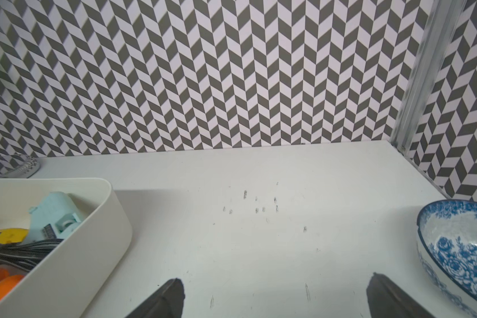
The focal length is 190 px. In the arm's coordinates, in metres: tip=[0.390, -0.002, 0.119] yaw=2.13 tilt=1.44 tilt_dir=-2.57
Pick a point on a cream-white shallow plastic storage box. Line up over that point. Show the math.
Cream-white shallow plastic storage box: at (41, 309)
Where the gripper would land: below the image
Gap right in the image ≈ -0.179 m
Gap up in the image ≈ 0.017 m
Image right, in the arm's axes = (cos(yaw), sin(yaw)) = (cos(2.13), sin(2.13)) = (-0.531, 0.848)
Image up, in the arm's axes = (-sin(yaw), cos(yaw)) = (-0.848, -0.531)
Move = gap right · image right + gap up · image up = -0.179 · (-0.531, 0.848) + 0.017 · (-0.848, -0.531) = (0.081, -0.161) m
Goal = tip + move = (0.390, -0.002) + (0.081, -0.161) = (0.471, -0.163) m
Distance to move = √(0.081² + (-0.161)²) = 0.180 m
Lined up before moving (within 0.02 m)? 0.180 ≥ 0.02, so no
